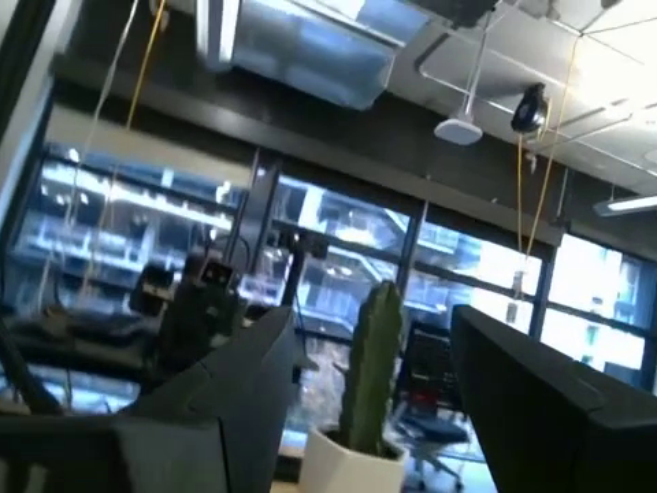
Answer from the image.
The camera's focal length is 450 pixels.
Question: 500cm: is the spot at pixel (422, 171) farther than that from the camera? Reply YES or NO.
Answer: NO.

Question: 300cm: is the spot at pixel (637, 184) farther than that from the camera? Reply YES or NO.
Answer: YES.

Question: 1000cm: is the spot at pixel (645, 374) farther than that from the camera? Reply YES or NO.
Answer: NO.

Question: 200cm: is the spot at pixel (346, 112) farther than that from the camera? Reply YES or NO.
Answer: YES.

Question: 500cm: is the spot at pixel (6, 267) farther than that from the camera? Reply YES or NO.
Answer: NO.

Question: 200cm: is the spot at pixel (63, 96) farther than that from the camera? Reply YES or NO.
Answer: YES.

